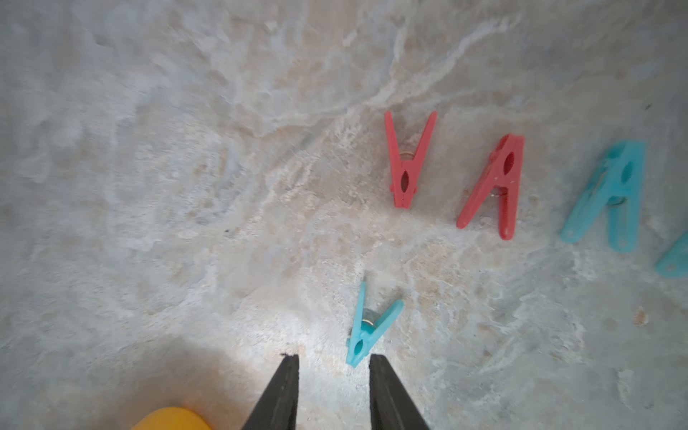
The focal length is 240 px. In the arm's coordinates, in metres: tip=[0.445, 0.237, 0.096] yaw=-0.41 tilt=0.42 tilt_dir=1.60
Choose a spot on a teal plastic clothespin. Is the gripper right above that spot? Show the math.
Teal plastic clothespin: pixel (366, 332)
Going straight down, the gripper lands at: (356, 293)
Gap right in the image ~ 0.009 m
Gap up in the image ~ -0.022 m
Image right, in the arm's axes = (cos(yaw), sin(yaw)) = (cos(-0.41), sin(-0.41)) = (0.917, -0.399)
Image up, in the arm's axes = (-sin(yaw), cos(yaw)) = (0.399, 0.917)
Move = gap right * image right + gap up * image up = 0.009 * (0.917, -0.399) + (-0.022) * (0.399, 0.917) = (-0.001, -0.024) m
Goal = tip + move = (0.445, 0.237) + (-0.001, -0.024) = (0.444, 0.213) m
Distance to move = sqrt((-0.001)**2 + (-0.024)**2) = 0.024 m
Lined up (within 0.02 m)? 0.024 >= 0.02, so no
